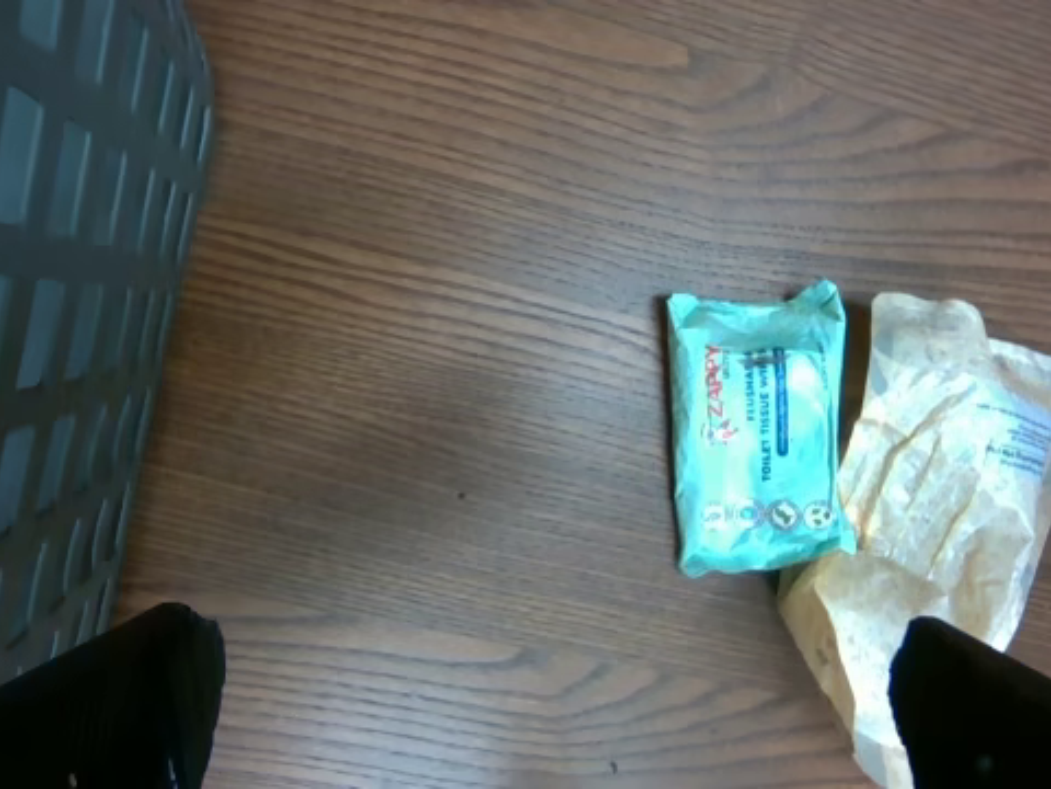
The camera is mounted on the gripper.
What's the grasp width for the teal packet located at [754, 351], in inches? The width of the teal packet located at [754, 351] is 2.7 inches.
